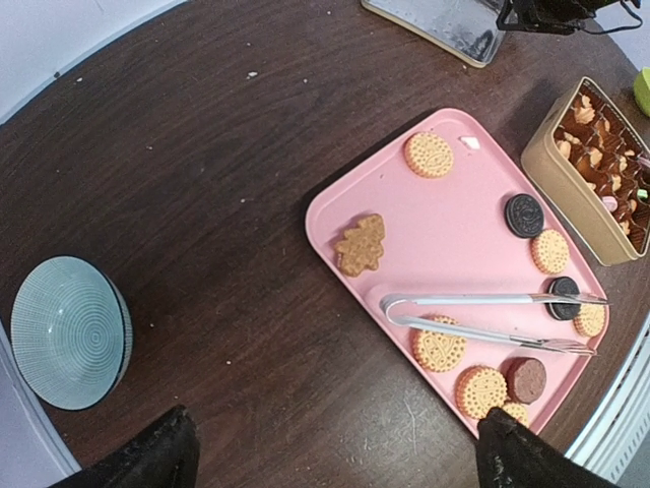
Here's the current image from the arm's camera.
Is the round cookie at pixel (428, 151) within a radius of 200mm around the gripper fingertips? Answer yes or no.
no
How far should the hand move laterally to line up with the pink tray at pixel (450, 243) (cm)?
right 10.2cm
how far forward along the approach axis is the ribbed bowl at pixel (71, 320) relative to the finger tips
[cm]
11.3cm
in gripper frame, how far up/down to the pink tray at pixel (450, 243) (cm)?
down 2.7cm
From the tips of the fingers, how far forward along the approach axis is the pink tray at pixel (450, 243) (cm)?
21.3cm
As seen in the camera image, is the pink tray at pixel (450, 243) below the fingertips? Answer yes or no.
no
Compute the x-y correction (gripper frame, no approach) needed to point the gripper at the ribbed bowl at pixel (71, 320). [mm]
left 217mm, down 53mm
